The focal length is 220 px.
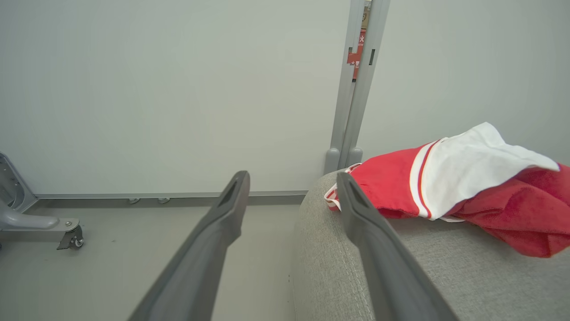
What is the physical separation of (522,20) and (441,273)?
2.266 feet

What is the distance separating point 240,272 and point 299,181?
1.074 ft

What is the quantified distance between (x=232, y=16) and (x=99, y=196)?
703 mm

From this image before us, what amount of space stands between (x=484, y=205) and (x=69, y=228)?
91.3cm

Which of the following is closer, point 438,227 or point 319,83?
point 438,227

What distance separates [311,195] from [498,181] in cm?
24.0

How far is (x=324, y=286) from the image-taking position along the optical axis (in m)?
0.253

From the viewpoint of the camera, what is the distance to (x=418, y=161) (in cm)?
27.7

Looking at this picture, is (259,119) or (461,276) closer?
(461,276)

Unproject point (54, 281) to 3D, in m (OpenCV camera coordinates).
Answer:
(-0.619, 0.275, 0.547)

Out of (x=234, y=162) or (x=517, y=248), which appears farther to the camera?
(x=234, y=162)

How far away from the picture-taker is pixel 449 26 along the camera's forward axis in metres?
0.489

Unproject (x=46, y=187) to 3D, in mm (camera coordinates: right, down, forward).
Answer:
(-794, 32, 684)

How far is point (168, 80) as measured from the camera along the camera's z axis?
1.742ft

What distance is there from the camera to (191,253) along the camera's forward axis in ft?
0.224

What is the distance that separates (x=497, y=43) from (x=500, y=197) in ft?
1.896

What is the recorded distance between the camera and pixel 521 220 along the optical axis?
0.595 feet

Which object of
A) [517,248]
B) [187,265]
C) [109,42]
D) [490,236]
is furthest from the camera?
[109,42]

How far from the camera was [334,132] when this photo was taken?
2.072 ft

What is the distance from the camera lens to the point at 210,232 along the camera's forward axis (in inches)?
3.02

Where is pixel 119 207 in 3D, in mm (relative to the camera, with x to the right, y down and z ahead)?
(-611, 106, 785)

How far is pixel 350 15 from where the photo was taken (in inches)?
18.73

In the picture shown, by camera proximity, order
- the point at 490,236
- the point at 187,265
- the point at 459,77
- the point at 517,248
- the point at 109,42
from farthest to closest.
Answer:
the point at 459,77 > the point at 109,42 > the point at 490,236 > the point at 517,248 > the point at 187,265
